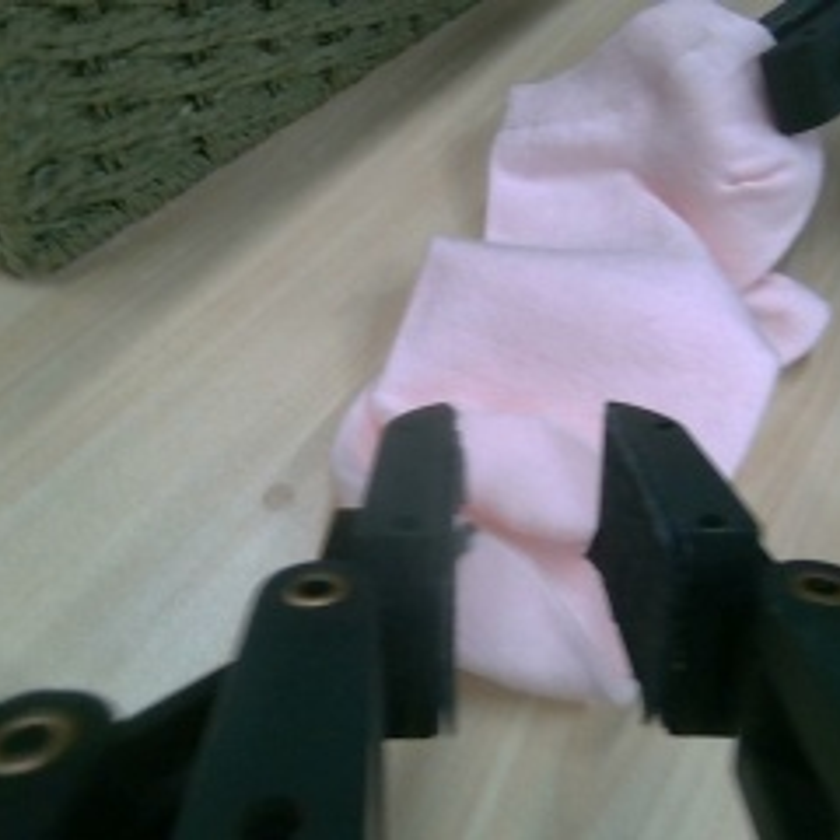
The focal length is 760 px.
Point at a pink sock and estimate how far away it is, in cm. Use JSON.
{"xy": [589, 299], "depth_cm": 16.3}
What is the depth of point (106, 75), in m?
0.158
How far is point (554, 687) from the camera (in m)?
0.137
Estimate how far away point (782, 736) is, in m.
0.068
